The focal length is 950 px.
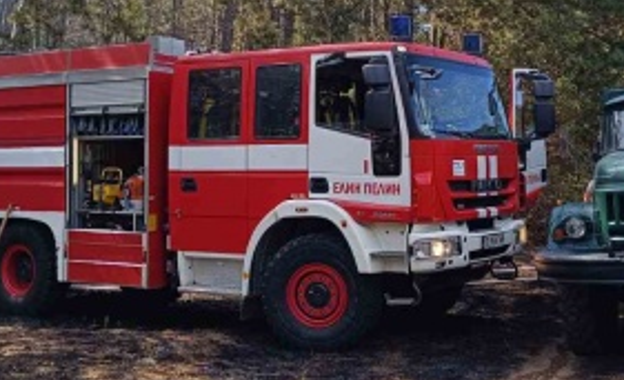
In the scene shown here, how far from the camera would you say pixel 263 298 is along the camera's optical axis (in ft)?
29.4

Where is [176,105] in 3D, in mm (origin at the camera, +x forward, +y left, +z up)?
(9585, 1344, 846)

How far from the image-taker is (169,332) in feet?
32.5

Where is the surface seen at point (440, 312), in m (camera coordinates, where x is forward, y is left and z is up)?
(10.26, -1.41, -1.33)

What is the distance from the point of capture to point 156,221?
9.89m

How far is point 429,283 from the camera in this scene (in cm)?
880

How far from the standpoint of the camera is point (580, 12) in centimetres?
1952

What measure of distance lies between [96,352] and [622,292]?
4611mm

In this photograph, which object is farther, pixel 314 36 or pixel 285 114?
pixel 314 36

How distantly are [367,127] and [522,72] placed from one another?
2.01 meters

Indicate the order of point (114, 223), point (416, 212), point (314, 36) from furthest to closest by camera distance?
point (314, 36)
point (114, 223)
point (416, 212)

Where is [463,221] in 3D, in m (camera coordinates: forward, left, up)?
(8.43, -1.36, -0.28)

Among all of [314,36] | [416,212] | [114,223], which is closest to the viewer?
[416,212]

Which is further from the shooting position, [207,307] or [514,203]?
[207,307]

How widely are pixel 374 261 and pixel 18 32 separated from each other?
38.2 ft

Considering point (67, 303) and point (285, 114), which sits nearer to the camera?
point (285, 114)

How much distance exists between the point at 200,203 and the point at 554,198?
1401 centimetres

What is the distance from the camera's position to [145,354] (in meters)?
8.50

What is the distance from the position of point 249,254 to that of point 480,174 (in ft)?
7.51

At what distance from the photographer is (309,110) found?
28.4 ft

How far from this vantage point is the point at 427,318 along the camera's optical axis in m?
10.2

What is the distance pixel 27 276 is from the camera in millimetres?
11331

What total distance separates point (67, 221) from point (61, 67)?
65.7 inches
